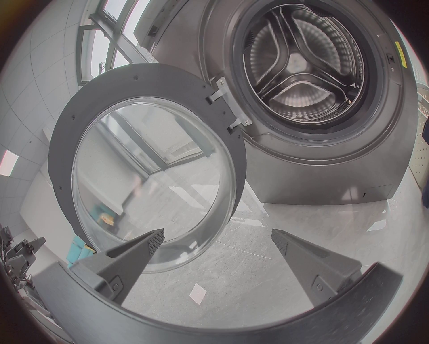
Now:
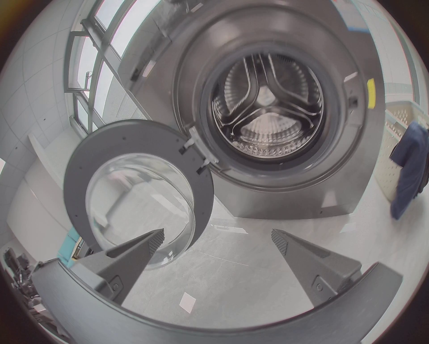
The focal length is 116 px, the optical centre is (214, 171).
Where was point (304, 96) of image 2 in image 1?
[337, 66]
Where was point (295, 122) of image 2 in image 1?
[329, 94]
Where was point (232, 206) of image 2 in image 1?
[261, 188]
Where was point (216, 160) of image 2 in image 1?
[249, 122]
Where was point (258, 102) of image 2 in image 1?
[288, 71]
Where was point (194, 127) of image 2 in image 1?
[223, 79]
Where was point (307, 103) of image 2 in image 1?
[340, 73]
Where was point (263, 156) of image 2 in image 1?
[303, 122]
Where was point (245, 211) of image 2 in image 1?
[276, 194]
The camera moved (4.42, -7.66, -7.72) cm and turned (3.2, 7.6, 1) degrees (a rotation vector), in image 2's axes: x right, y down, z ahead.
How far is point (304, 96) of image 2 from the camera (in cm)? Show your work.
In image 1: (337, 66)
Lens distortion: too large to triangulate
Depth: about 33.6 cm
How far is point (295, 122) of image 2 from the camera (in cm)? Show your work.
In image 1: (329, 94)
Lens distortion: too large to triangulate
Depth: about 43.3 cm
